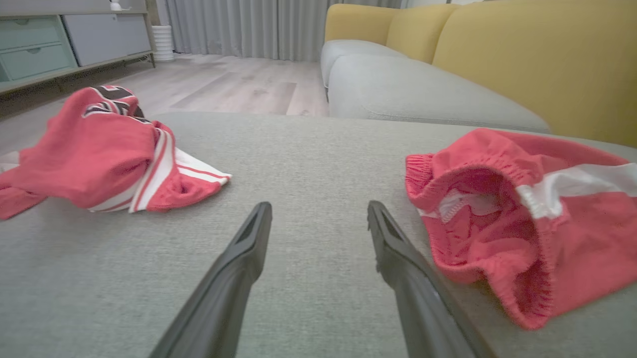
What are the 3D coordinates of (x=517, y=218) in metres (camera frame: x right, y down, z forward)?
(0.129, 0.026, 0.154)

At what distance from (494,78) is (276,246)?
3.756 ft

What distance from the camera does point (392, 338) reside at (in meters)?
0.136

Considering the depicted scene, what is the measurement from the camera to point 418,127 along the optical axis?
40.1 cm

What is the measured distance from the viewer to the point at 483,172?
17.5 centimetres

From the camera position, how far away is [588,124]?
60.2cm

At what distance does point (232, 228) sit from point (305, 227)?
5.7 centimetres

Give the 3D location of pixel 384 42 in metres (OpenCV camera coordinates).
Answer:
(0.675, -1.398, 2.547)

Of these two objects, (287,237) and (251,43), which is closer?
(287,237)

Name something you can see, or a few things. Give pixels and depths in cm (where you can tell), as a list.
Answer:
- jersey (107, 149): 19.6 cm
- garment (524, 209)

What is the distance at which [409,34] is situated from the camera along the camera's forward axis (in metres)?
1.886

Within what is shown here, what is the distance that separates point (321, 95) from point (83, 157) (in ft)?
6.288

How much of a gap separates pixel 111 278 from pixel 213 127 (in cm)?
25.4

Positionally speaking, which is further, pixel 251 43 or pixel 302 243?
pixel 251 43

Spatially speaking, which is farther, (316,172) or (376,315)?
(316,172)

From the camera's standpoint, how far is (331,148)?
30.6cm

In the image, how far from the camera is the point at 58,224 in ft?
0.611

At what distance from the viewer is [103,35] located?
181.7cm
